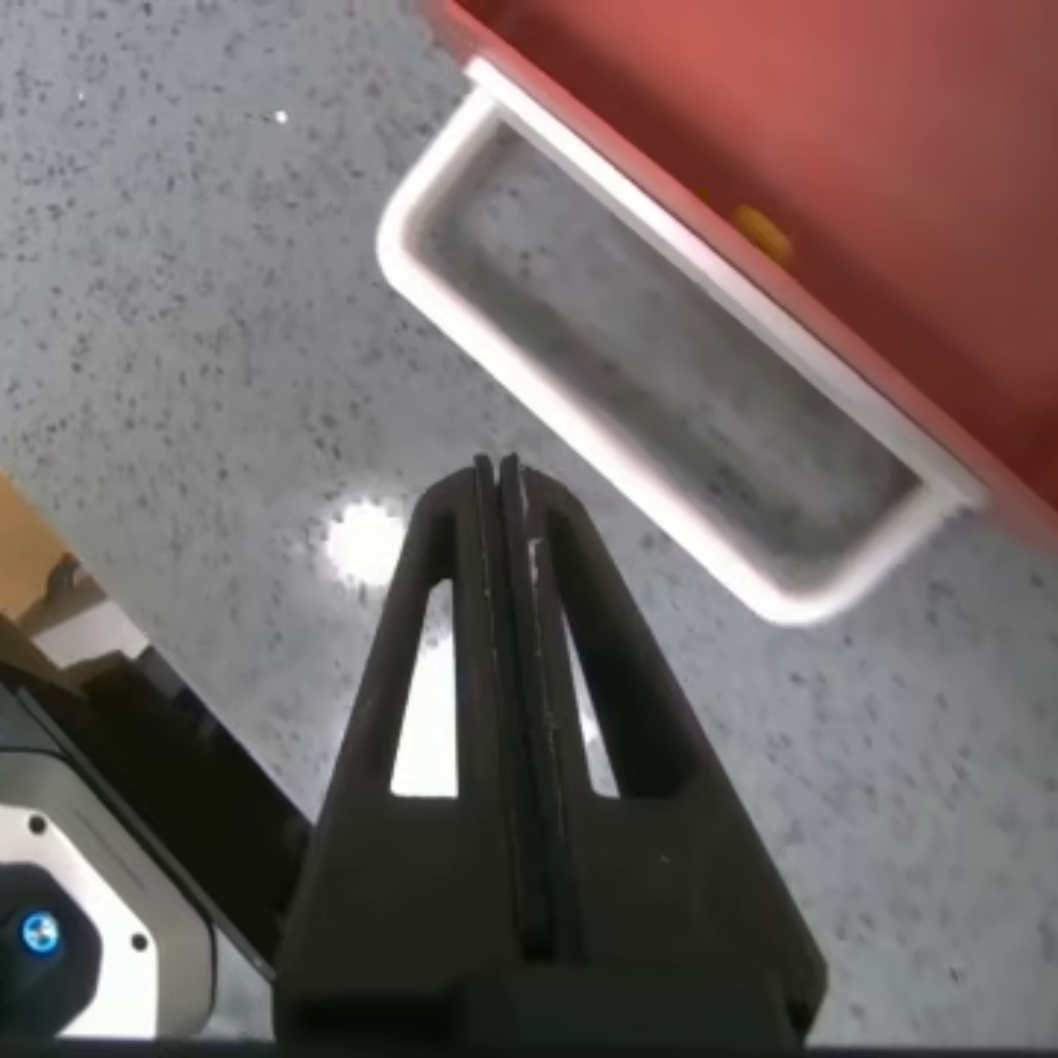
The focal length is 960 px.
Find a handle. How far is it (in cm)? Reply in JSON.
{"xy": [809, 601], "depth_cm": 22.3}
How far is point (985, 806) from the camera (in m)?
0.255
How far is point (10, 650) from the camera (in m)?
0.407
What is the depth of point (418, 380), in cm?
28.0
